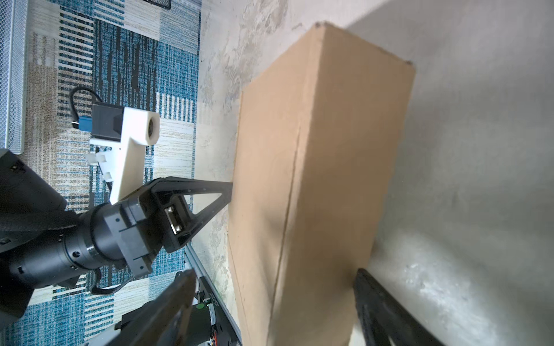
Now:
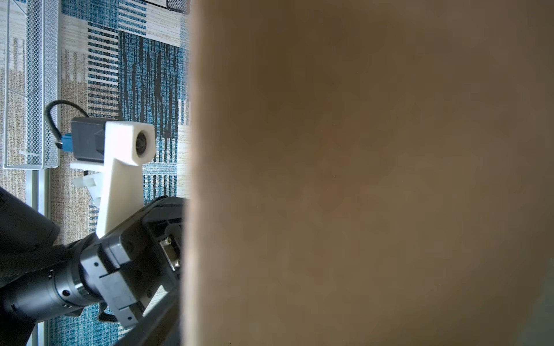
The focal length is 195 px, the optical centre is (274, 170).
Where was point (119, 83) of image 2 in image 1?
[93, 71]
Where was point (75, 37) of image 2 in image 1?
[45, 21]
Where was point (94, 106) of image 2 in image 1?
[65, 93]
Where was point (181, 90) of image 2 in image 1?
[159, 83]
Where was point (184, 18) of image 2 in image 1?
[164, 13]
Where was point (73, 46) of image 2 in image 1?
[42, 29]
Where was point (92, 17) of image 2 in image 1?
[65, 2]
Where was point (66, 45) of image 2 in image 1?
[34, 28]
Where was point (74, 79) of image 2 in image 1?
[42, 63]
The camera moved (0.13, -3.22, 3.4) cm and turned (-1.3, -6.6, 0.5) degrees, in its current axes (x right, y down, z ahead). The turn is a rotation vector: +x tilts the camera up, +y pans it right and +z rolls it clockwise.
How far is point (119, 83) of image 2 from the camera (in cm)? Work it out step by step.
In image 1: (93, 71)
Lens distortion: small, but non-square pixels can throw off triangulation
Depth by eye: about 51.8 cm
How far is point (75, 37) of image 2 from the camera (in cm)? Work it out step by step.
In image 1: (45, 21)
Lens distortion: small, but non-square pixels can throw off triangulation
Depth by eye: about 47.2 cm
